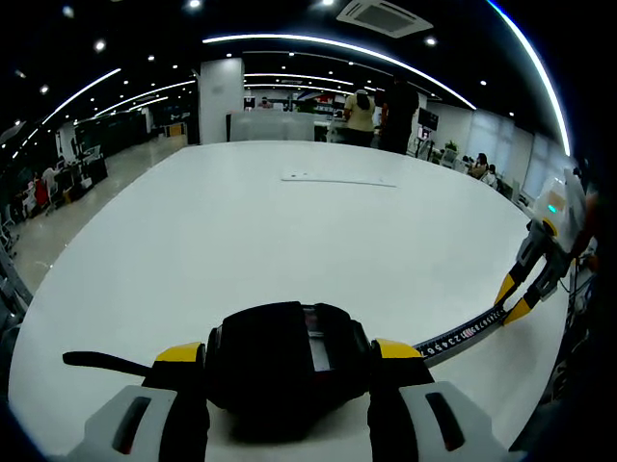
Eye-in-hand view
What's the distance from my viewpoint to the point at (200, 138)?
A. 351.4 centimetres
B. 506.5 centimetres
B
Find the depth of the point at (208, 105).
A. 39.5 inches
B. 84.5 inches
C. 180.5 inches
C
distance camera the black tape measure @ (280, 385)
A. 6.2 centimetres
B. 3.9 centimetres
A
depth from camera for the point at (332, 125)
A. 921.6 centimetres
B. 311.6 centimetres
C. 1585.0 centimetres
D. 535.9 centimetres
B
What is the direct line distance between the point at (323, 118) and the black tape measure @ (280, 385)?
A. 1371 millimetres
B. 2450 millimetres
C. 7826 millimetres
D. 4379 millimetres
D
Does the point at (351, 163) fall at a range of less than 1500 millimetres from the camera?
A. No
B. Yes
B
